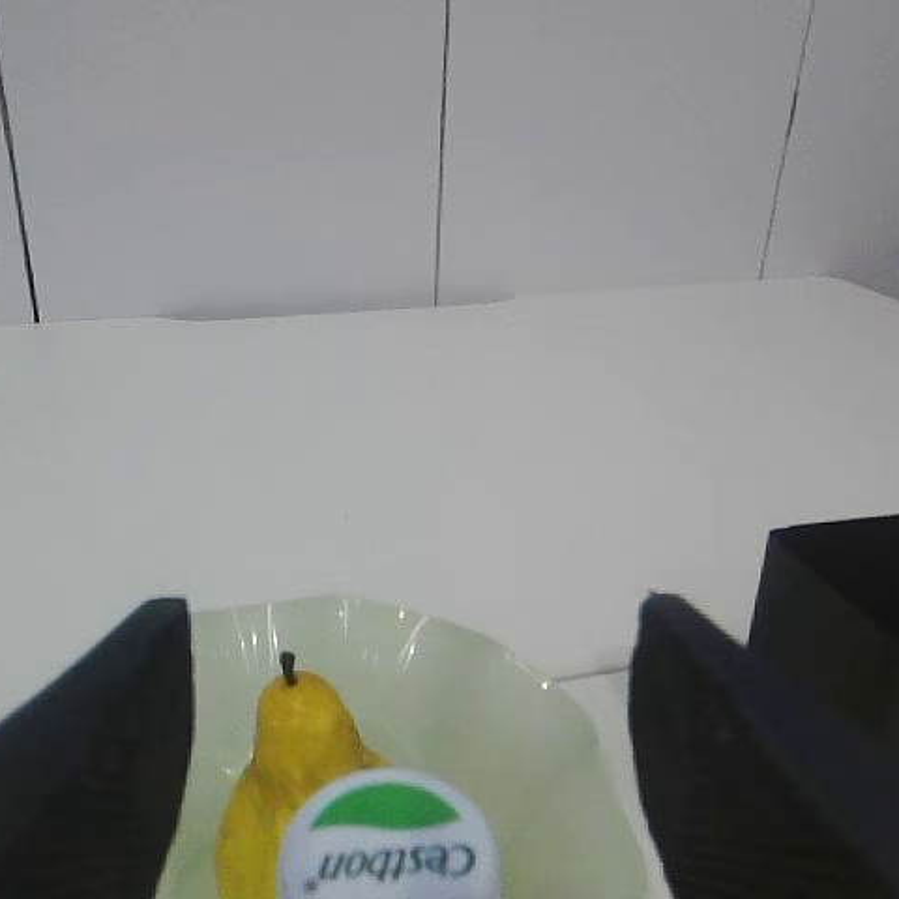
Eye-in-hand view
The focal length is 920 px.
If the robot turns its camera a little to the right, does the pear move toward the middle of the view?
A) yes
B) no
B
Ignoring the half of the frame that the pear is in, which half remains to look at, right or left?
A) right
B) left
A
